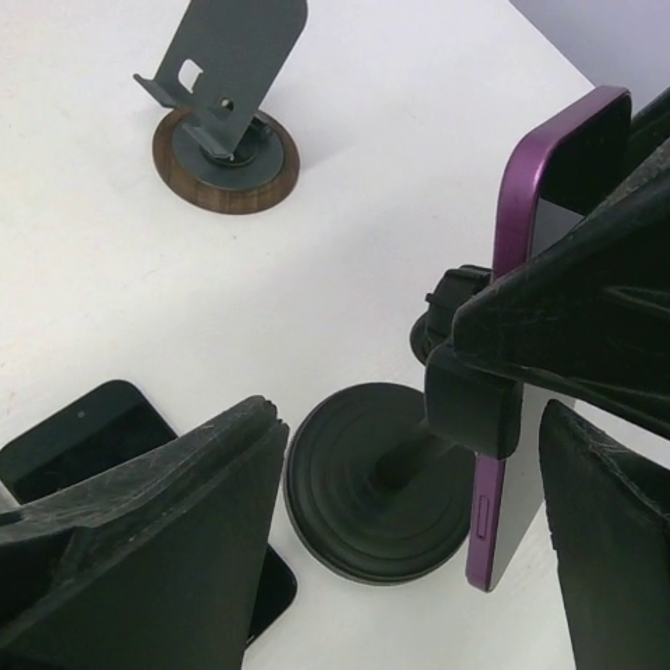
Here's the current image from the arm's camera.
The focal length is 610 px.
Q1. From the camera's view, the space between the purple-edged phone at [560, 177] and the black phone at [108, 429] lies on which side of the purple-edged phone at [560, 177], right or left?
A1. left

Q2. If the gripper needs to reach the black phone at [108, 429], does it go right or left from the camera's viewpoint?
A2. left

